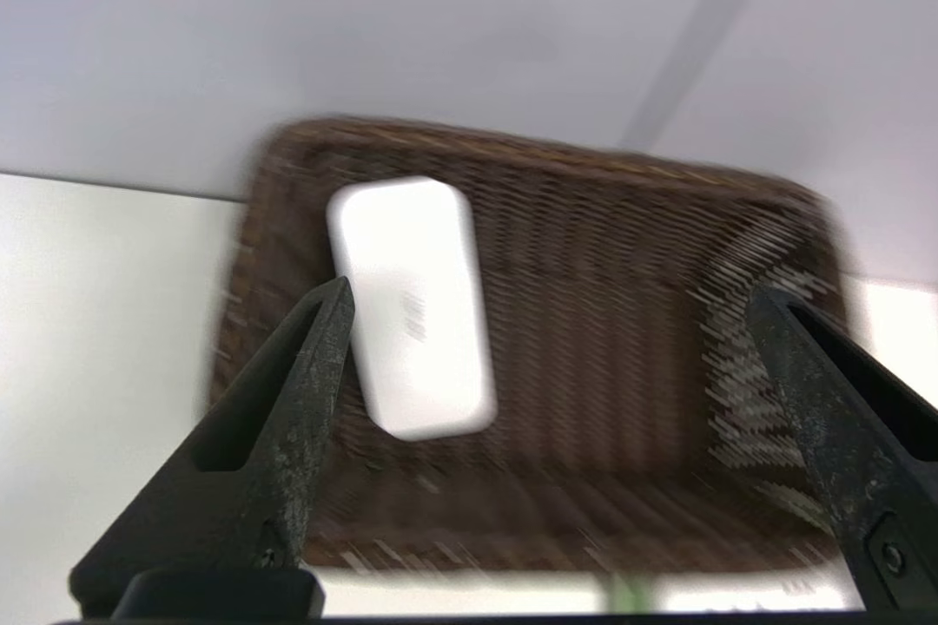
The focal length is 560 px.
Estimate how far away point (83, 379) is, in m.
0.319
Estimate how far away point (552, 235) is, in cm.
33.9
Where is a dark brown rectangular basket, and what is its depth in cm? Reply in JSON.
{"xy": [632, 467], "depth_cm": 33.8}
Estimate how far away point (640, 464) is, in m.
0.340
